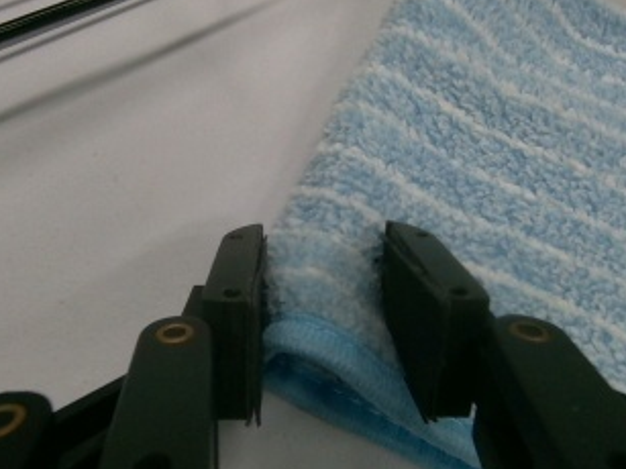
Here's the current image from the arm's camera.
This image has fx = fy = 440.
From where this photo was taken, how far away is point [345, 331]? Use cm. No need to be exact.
About 9 centimetres.
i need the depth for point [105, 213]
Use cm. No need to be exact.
About 11 centimetres.
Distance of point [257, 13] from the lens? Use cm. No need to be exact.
About 15 centimetres.
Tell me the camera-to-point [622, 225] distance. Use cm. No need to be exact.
About 12 centimetres.
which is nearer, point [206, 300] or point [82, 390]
Point [206, 300].
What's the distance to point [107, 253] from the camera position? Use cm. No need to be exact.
About 11 centimetres.
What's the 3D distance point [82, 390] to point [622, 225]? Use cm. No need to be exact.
About 14 centimetres.
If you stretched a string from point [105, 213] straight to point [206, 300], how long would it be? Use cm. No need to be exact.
About 6 centimetres.
